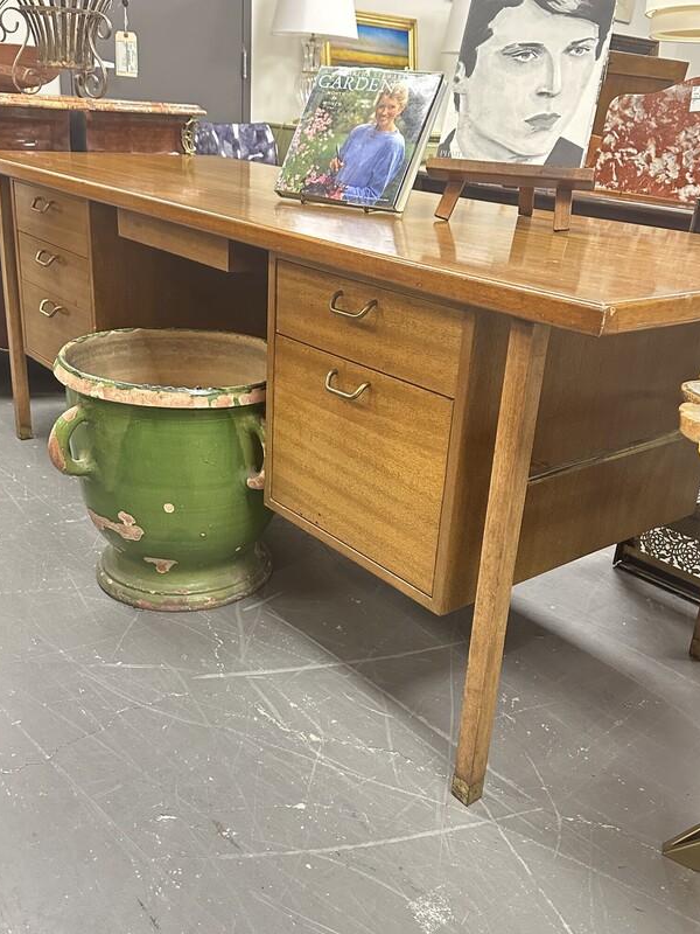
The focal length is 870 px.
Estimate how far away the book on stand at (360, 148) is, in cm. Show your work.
Opposite edges: (276, 192), (442, 74)
Physical size ≈ 36.0 cm
Size in pixels = √((442 - 276)² + (192 - 74)²) = 204 px
Distance = focal length × physical size / size in pixels = 870 × 36.0 / 204 = 153.5 cm
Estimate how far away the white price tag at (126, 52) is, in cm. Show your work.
Opposite edges: (126, 31), (126, 78)
Physical size ≈ 22.7 cm
Size in pixels = 78 - 31 = 47 px
Distance = focal length × physical size / size in pixels = 870 × 22.7 / 47 = 420.2 cm
